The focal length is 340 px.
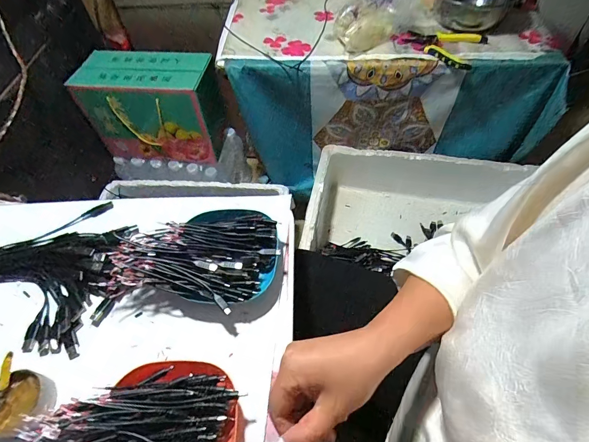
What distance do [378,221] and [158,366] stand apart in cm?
69.7

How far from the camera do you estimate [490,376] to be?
0.249 metres

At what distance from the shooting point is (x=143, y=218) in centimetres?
51.9

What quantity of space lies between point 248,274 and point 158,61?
68.5 cm

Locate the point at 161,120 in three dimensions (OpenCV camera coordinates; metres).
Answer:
(-0.338, -0.255, 0.881)

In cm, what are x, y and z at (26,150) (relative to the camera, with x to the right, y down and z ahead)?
(-66.8, -17.7, 86.6)

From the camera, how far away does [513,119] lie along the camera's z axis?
0.853m

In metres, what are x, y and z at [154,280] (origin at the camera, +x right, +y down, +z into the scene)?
(-0.166, 0.071, 0.411)

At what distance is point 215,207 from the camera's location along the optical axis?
1.763 ft

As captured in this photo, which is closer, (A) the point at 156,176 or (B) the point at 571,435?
(B) the point at 571,435

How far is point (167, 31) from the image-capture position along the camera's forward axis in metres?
0.895

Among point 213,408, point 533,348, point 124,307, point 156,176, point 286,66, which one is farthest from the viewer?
point 156,176

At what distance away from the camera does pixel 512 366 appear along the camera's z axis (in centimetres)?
23.7

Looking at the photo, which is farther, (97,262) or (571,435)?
(97,262)

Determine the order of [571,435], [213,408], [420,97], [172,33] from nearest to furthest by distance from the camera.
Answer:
[571,435] → [213,408] → [420,97] → [172,33]

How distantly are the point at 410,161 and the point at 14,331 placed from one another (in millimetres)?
848

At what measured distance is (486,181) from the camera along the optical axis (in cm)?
88.9

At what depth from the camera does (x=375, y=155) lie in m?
0.893

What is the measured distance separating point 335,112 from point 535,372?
0.700m

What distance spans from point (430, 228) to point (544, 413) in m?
0.736

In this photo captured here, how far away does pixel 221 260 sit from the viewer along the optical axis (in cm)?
43.8

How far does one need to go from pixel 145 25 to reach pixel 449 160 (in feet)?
2.801

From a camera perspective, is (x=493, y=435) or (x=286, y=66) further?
(x=286, y=66)
